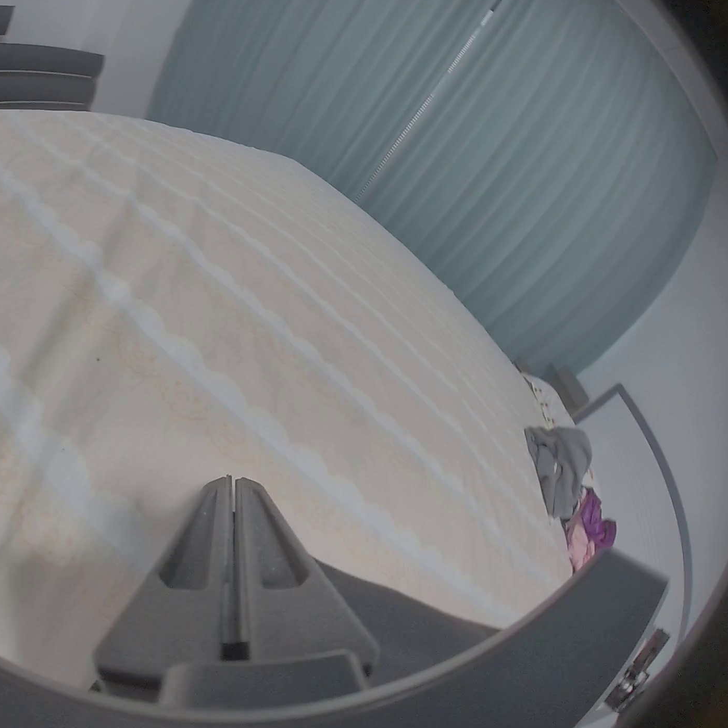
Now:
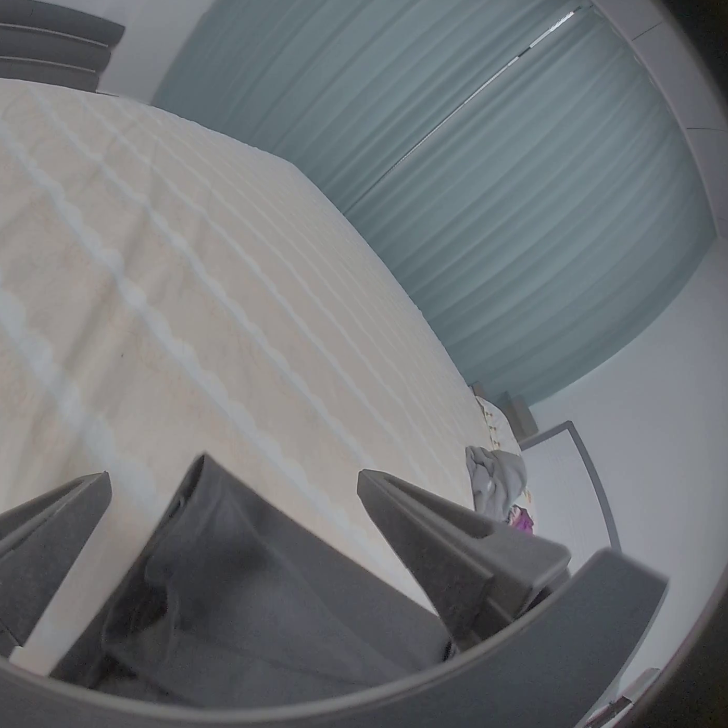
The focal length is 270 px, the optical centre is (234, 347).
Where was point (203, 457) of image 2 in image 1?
[217, 488]
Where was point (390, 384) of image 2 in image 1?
[439, 368]
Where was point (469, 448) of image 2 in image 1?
[528, 430]
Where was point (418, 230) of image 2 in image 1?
[434, 207]
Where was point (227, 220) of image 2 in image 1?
[228, 208]
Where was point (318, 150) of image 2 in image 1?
[317, 144]
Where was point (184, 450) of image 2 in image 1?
[188, 480]
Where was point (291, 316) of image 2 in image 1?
[316, 300]
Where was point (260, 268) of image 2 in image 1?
[272, 253]
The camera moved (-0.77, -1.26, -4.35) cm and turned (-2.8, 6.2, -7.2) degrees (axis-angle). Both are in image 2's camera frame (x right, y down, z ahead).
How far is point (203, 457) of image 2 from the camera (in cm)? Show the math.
In image 1: (217, 488)
Lens distortion: too large to triangulate
Depth ≈ 14.7 cm
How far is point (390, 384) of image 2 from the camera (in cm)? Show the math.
In image 1: (439, 368)
Lens distortion: too large to triangulate
Depth ≈ 36.7 cm
